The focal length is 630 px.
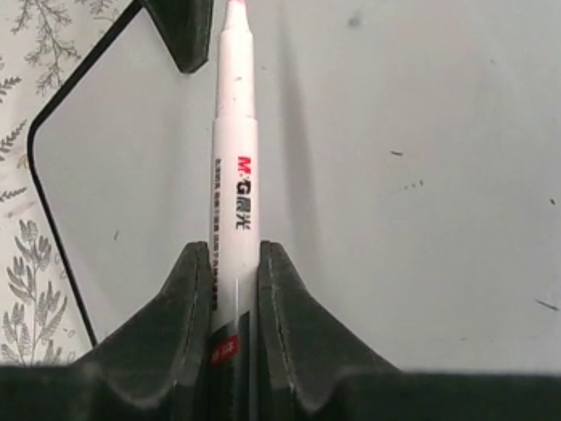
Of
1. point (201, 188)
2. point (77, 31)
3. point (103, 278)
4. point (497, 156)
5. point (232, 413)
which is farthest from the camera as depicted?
point (77, 31)

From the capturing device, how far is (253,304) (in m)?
0.117

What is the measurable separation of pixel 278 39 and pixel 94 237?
0.548 feet

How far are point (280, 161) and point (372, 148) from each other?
0.039m

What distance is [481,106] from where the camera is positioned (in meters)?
0.166

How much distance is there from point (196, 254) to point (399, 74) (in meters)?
0.087

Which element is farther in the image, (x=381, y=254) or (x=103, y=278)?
(x=103, y=278)

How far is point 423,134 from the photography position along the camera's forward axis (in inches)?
7.07

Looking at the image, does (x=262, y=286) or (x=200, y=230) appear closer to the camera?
(x=262, y=286)

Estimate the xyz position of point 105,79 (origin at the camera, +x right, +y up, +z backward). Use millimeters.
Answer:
(-80, 60, -281)

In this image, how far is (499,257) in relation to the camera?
173 millimetres

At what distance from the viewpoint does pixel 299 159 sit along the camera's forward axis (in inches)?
8.41

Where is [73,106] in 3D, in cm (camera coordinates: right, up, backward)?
(-10.3, 5.1, -30.5)

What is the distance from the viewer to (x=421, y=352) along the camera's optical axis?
0.645 feet

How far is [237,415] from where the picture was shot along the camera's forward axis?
10.2cm

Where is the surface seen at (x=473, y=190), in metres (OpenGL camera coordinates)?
(0.052, 0.006, -0.173)

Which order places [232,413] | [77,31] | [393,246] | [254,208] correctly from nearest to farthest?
[232,413]
[254,208]
[393,246]
[77,31]

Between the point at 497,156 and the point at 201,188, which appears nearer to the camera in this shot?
the point at 497,156

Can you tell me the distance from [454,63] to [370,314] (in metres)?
0.084

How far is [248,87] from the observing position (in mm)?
134

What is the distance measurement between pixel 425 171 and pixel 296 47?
0.059 m

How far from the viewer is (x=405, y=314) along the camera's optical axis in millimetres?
198
